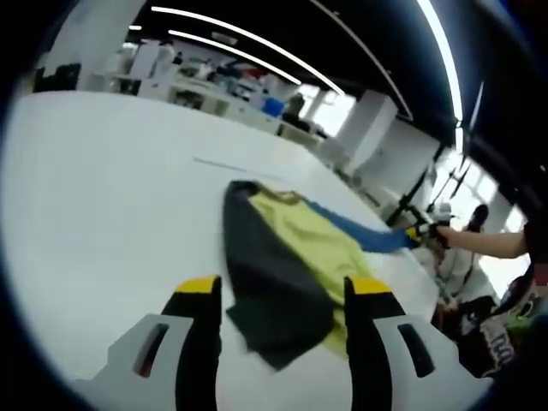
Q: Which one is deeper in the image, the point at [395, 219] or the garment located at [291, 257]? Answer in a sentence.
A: Of the garment located at [291, 257] and the point at [395, 219], the more distant from the viewpoint is the point at [395, 219].
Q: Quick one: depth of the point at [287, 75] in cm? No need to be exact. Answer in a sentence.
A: The scene depth at the point at [287, 75] is 529 centimeters.
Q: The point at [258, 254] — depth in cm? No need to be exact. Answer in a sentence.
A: Measured from the camera, the point at [258, 254] is 23 centimeters away.
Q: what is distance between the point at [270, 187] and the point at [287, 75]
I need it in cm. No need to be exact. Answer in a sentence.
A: The point at [287, 75] lies at a distance from the point at [270, 187] of about 653 centimeters.
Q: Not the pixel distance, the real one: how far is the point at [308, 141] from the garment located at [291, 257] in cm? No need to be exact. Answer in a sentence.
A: The garment located at [291, 257] lies at a distance from the point at [308, 141] of about 271 centimeters.
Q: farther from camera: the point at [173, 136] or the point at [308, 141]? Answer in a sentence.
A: For the point at [173, 136] versus the point at [308, 141], the deeper object is the point at [308, 141].
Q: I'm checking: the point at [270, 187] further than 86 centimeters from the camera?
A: No.
